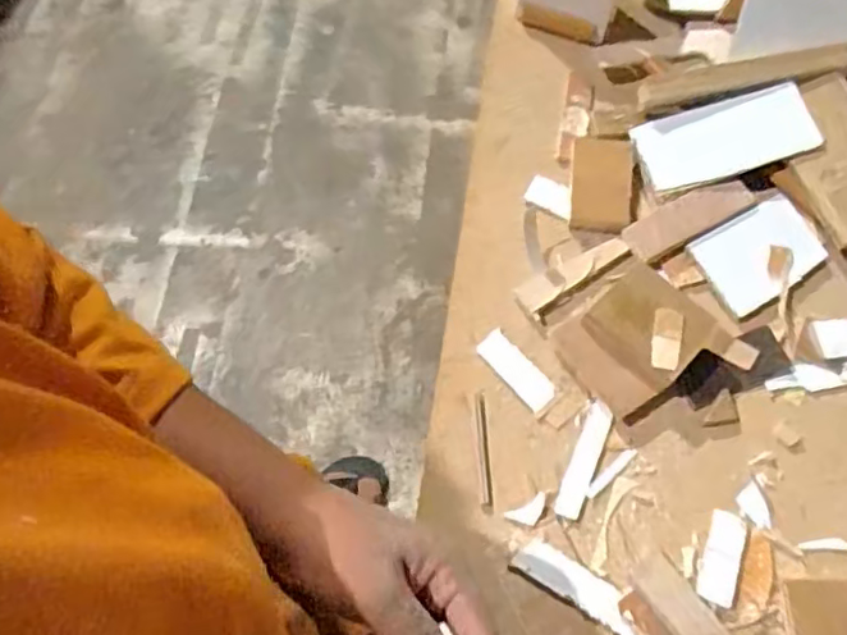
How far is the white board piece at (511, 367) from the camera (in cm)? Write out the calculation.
Edges: (484, 339), (549, 404)
Physical span ≈ 6.6 cm
Apparent span = √((549 − 484)² + (404 − 339)²) = 92 px
Focal length ≈ 730 px
Distance from the camera = focal length × physical span / apparent span = 730 × 6.6 / 92 = 52.4 cm
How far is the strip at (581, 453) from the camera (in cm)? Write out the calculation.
Edges: (604, 404), (563, 518)
Physical span ≈ 8.2 cm
Apparent span = √((604 − 563)² + (518 − 404)²) = 121 px
Distance from the camera = focal length × physical span / apparent span = 730 × 8.2 / 121 = 49.5 cm
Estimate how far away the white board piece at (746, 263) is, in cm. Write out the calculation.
Edges: (711, 286), (809, 223)
Physical span ≈ 8.9 cm
Apparent span = √((809 − 711)² + (286 − 223)²) = 117 px
Distance from the camera = focal length × physical span / apparent span = 730 × 8.9 / 117 = 55.5 cm
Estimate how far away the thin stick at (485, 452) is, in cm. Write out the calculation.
Edges: (479, 394), (487, 510)
Physical span ≈ 7.9 cm
Apparent span = √((487 − 479)² + (510 − 394)²) = 116 px
Distance from the camera = focal length × physical span / apparent span = 730 × 7.9 / 116 = 49.7 cm
